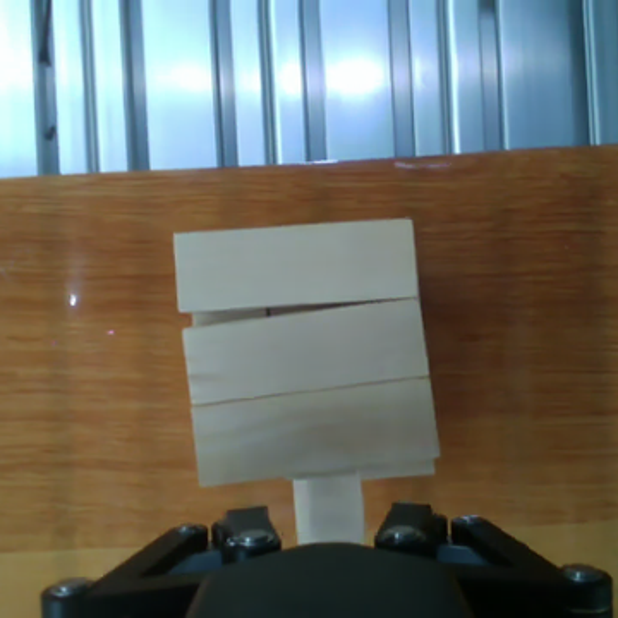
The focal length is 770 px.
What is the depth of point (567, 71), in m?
0.34
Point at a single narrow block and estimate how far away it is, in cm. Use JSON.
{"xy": [328, 512], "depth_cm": 28.2}
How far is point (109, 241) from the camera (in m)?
0.34
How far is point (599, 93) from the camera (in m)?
0.34
